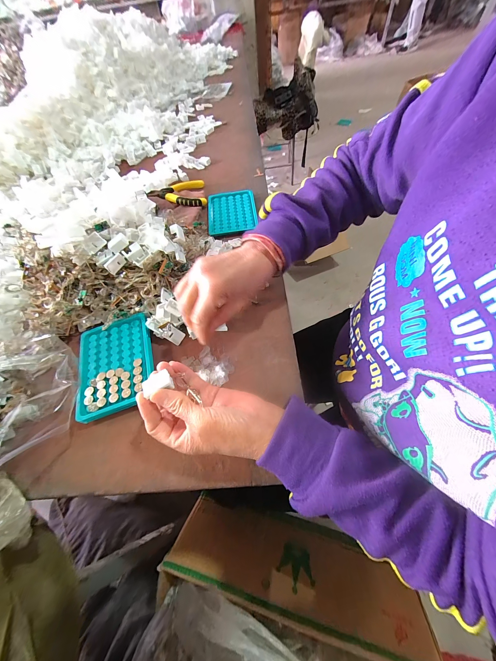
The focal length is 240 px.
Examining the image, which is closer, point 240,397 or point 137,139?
point 240,397

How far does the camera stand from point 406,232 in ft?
0.743

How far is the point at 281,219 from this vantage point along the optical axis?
27.9 centimetres

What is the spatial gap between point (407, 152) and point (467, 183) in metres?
0.084

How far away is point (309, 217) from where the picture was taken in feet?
0.917

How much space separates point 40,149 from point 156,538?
1.011 meters

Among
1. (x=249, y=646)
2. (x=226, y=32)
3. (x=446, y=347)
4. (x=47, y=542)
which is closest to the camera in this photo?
(x=446, y=347)

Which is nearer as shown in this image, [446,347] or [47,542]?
[446,347]

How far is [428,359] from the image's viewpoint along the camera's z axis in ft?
0.591

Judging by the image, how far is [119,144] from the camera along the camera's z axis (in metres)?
0.648

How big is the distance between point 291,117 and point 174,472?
1871mm

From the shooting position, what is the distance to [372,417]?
24.6 centimetres

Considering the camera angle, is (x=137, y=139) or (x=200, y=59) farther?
(x=200, y=59)

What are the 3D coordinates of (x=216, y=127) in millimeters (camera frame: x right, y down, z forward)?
(-94, -615, 703)

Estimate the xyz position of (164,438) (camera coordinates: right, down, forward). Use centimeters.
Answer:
(-8.2, 10.5, 23.5)

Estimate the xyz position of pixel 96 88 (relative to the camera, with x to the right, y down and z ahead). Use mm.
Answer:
(-480, -767, 736)

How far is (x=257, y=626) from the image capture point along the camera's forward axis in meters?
0.291

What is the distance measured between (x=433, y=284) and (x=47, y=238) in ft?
1.447

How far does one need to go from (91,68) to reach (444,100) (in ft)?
3.401

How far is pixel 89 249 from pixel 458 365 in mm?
422

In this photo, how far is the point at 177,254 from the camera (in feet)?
1.131

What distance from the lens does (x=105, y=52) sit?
0.726 m

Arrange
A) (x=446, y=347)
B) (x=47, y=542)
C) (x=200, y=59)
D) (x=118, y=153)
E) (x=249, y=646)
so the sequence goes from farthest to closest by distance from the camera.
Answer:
(x=200, y=59) → (x=118, y=153) → (x=47, y=542) → (x=249, y=646) → (x=446, y=347)
